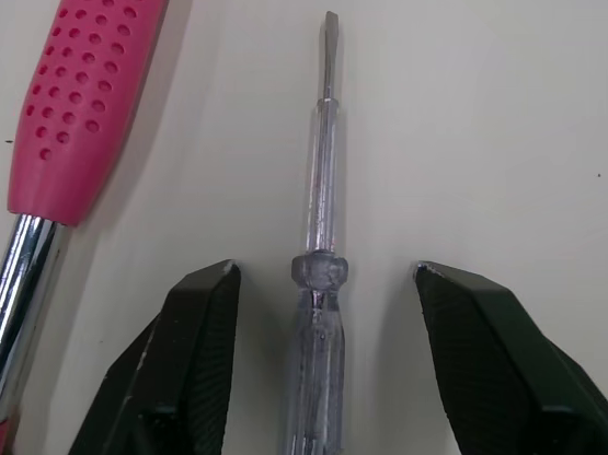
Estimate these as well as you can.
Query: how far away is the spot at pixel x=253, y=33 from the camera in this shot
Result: approximately 116 mm
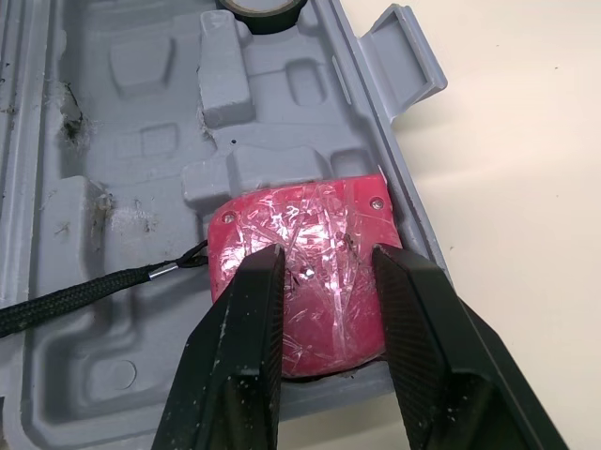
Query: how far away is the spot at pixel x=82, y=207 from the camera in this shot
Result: approximately 116 mm
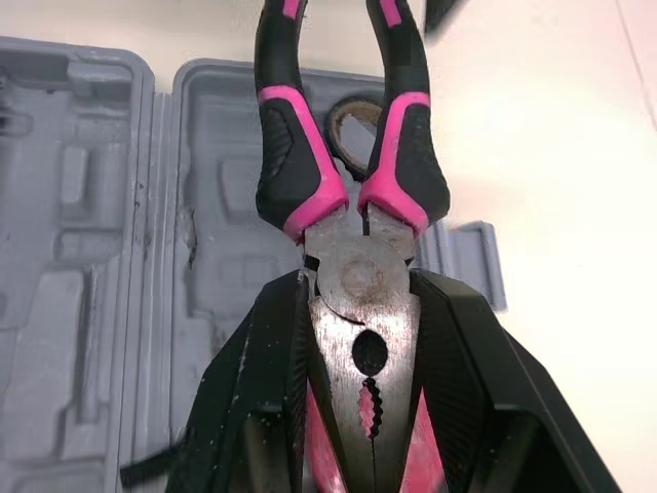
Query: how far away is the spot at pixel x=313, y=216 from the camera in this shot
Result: approximately 94 mm
